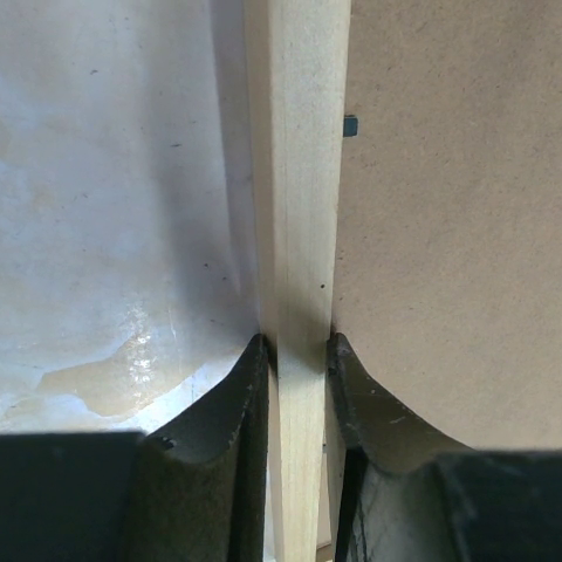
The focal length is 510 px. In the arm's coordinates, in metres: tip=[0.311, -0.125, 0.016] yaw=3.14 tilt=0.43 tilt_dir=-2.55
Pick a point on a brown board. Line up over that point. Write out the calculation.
Brown board: at (561, 266)
Going straight down, the gripper lands at: (298, 346)
Offset right in the picture ~ 0.095 m
Offset up in the picture ~ 0.006 m
Picture right, in the arm's axes = (cos(yaw), sin(yaw)) = (cos(3.14), sin(3.14)) = (-1.000, 0.002)
Picture up, in the arm's axes = (-sin(yaw), cos(yaw)) = (-0.002, -1.000)
Move = offset right * picture right + offset up * picture up = 0.095 * (-1.000, 0.002) + 0.006 * (-0.002, -1.000) = (-0.095, -0.006) m
Goal = tip + move = (0.311, -0.125) + (-0.095, -0.006) = (0.216, -0.131) m
Distance to move = sqrt((-0.095)**2 + (-0.006)**2) = 0.095 m
Lined up before moving (within 0.02 m)? 0.095 >= 0.02, so no
